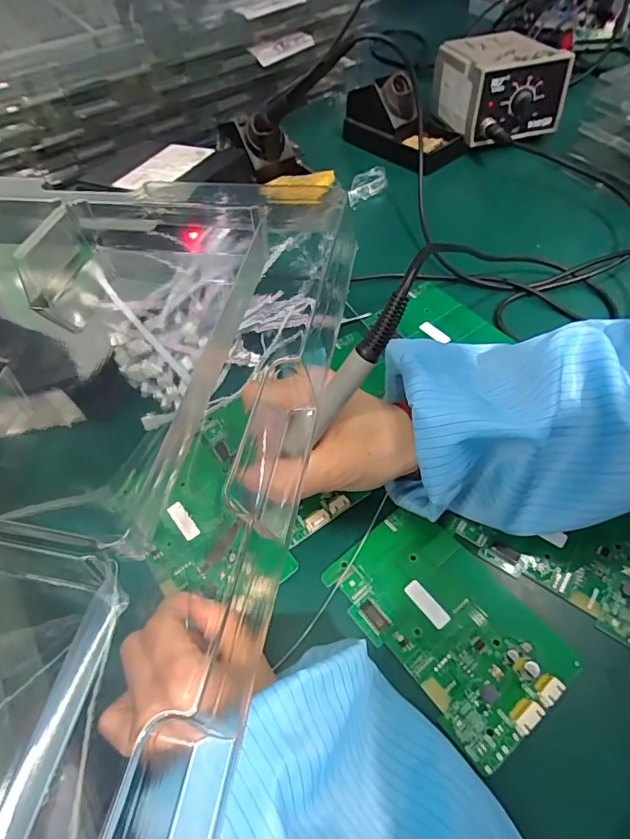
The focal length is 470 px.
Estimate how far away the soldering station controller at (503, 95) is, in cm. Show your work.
Endpoints: (432, 87), (568, 87)
True size ≈ 17.1 cm
Size in the image = 568 - 432 = 136 px
Depth = focal length · true size / size in the image = 470 · 17.1 / 136 = 59.1 cm
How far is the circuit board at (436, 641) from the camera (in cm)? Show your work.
Endpoints: (371, 531), (537, 726)
True size ≈ 15.1 cm
Size in the image = √((537 - 371)² + (726 - 531)²) = 256 px
Depth = focal length · true size / size in the image = 470 · 15.1 / 256 = 27.7 cm
